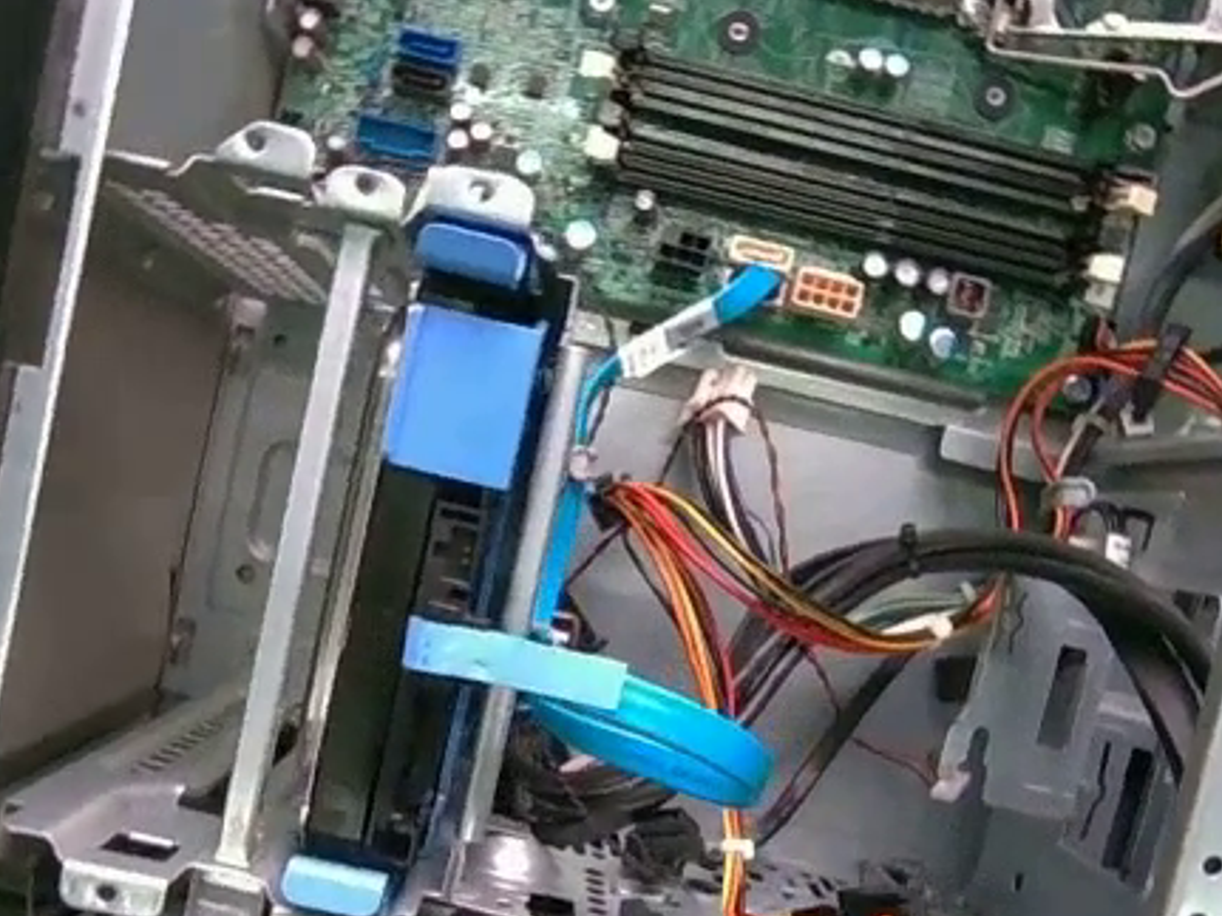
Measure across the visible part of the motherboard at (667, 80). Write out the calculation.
True size: about 24.2 cm
Endpoints: (289, 10), (1148, 171)
Apparent size = sqrt((1148 - 289)^2 + (171 - 10)^2) = 874 px
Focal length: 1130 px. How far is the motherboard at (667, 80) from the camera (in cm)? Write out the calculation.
Distance = focal length * true size / apparent size = 1130 * 24.2 / 874 = 31.3 cm
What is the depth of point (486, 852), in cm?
26.6
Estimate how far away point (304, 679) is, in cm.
19.2
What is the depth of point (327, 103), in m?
0.313
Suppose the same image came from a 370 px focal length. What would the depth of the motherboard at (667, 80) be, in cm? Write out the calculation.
Distance = focal length * true size / apparent size = 370 * 24.2 / 874 = 10.2 cm
